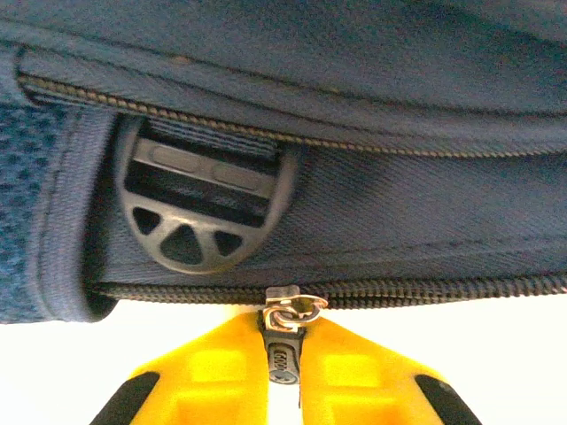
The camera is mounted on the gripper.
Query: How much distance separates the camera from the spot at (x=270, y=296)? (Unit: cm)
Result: 7.9 cm or so.
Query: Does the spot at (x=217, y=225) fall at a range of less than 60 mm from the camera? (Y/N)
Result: N
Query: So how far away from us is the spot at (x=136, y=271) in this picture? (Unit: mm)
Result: The depth is 79 mm.
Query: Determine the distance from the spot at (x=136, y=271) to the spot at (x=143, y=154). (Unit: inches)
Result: That's roughly 1.1 in.
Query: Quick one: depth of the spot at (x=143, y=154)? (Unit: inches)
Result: Approximately 2.7 in.
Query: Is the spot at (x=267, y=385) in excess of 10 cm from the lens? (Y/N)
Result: N
